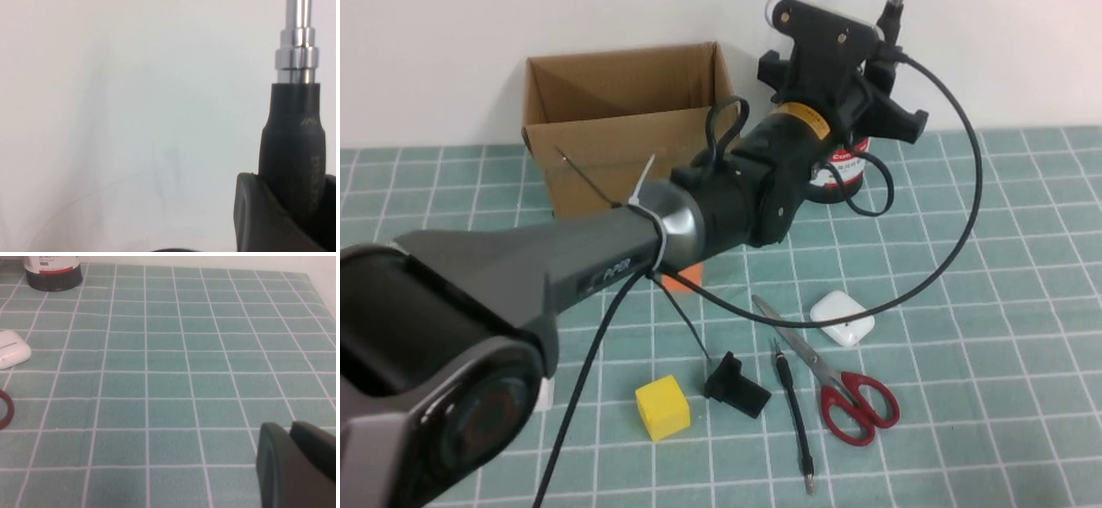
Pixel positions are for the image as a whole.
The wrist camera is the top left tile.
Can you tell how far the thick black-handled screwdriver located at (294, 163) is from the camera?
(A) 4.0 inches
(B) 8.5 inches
(A)
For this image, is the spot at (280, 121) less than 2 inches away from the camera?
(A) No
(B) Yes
(A)
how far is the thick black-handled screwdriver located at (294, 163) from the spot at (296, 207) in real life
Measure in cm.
1.4 centimetres.
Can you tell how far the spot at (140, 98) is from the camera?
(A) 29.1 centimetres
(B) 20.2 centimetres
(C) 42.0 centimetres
(B)
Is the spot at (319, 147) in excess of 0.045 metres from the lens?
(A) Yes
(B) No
(A)
